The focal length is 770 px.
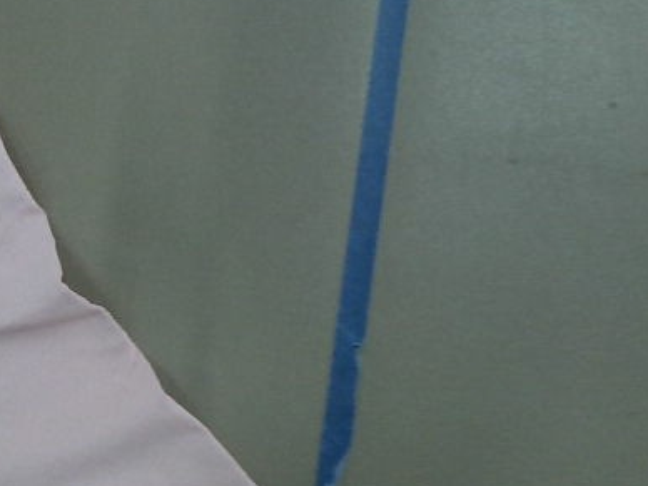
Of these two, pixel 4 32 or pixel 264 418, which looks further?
pixel 4 32

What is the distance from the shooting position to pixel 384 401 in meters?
0.249

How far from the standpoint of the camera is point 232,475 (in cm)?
24.8

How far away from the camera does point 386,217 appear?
10.21 inches

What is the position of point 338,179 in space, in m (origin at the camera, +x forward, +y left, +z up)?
(0.263, -0.005, 0.022)

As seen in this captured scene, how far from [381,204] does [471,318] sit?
0.157 feet

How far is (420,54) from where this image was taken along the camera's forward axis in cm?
26.9

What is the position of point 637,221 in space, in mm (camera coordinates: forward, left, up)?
(252, -101, 7)

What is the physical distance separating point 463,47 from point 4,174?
16.7cm

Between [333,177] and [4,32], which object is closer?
[333,177]

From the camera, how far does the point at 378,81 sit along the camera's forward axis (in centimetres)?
26.8

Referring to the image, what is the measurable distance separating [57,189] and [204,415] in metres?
0.095

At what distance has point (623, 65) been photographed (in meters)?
0.262

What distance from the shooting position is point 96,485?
0.251 m

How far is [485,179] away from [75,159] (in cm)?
14.3

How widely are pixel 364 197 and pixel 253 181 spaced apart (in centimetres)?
3.9

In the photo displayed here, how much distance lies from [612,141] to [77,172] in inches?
7.21

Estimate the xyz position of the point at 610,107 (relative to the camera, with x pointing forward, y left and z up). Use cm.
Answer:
(26.0, -9.5, 4.5)

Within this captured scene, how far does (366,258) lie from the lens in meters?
0.258

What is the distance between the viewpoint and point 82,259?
26.6 centimetres
